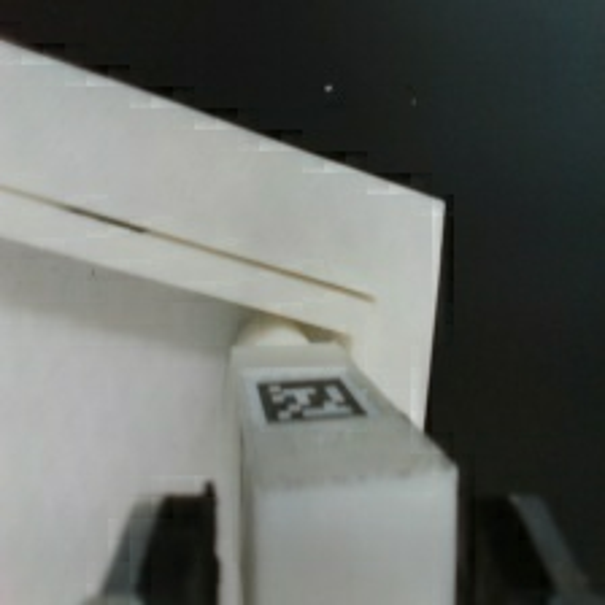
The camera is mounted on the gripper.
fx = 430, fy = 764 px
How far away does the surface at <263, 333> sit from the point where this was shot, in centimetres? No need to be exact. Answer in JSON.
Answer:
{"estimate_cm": 13}
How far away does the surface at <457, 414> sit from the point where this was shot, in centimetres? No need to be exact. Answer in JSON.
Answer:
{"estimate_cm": 17}
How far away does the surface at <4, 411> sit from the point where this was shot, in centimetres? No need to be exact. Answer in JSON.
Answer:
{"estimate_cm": 13}
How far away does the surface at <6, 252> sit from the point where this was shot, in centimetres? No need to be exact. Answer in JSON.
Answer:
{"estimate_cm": 13}
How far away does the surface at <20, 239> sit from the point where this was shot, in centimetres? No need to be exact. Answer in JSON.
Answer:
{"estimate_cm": 11}
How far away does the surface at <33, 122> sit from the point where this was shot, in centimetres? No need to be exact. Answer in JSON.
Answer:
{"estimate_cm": 11}
